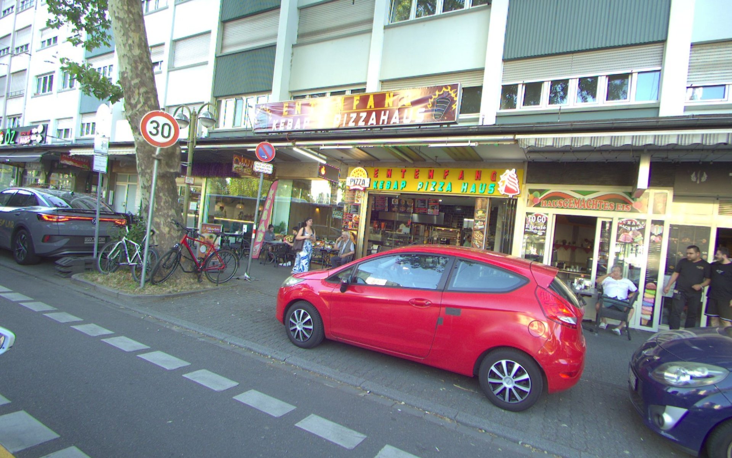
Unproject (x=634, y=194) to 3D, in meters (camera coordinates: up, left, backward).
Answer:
(0.90, -5.53, -7.79)

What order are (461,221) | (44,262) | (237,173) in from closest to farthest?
1. (44,262)
2. (237,173)
3. (461,221)

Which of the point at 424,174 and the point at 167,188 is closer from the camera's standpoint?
the point at 167,188

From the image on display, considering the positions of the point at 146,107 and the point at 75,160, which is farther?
the point at 75,160

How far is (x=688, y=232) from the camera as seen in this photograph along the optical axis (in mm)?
8011

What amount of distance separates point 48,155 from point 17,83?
42.2 ft

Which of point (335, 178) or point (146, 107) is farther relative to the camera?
point (335, 178)

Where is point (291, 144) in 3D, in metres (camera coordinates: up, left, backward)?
(2.40, 2.00, -9.86)

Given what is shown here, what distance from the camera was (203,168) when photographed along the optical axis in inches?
579

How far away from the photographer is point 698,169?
24.4 ft

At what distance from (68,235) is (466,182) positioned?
905 cm

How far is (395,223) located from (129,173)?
498 inches

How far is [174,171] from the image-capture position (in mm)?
6509

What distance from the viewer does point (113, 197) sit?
61.0 ft

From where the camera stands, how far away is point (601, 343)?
6.44m

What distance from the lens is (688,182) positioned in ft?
24.6

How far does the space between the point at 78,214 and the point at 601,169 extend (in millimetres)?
11313

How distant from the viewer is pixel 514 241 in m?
10.3

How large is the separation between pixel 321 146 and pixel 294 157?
8.79 feet

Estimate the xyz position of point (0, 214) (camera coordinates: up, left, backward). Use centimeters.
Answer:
(53, 814, -833)

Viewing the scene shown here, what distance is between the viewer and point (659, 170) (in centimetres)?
777

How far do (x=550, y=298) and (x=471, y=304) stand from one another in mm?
751

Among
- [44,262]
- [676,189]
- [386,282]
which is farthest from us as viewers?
[44,262]
